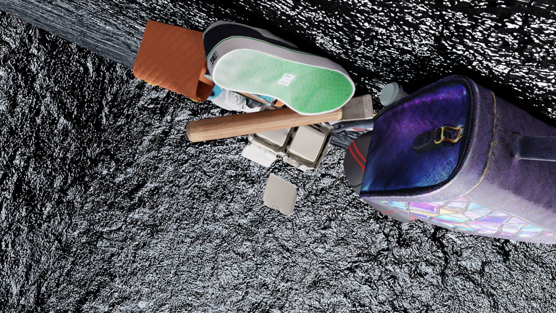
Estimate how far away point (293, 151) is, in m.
0.71
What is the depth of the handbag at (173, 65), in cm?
70.9
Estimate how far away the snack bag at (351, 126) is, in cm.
92.1
